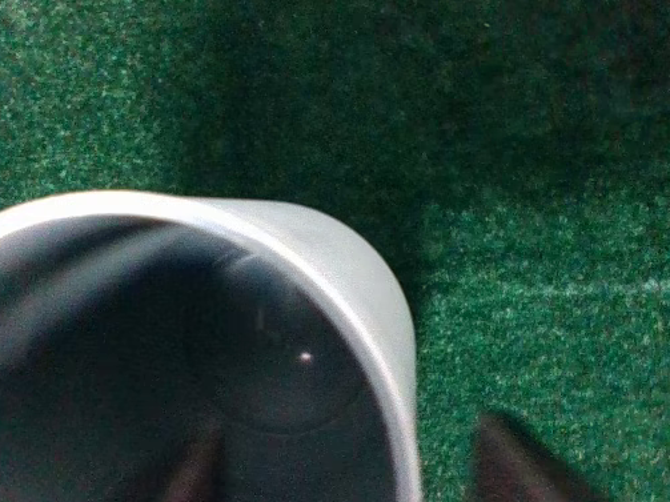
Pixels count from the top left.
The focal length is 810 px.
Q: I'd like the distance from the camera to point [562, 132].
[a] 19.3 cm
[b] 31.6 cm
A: a
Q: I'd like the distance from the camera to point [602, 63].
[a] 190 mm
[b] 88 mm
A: a
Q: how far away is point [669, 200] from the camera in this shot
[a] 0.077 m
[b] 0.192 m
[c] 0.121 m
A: b
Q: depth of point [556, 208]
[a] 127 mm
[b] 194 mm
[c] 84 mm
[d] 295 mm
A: b
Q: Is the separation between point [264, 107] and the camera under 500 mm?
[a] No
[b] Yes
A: b
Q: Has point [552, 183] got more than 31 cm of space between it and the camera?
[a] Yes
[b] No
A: b
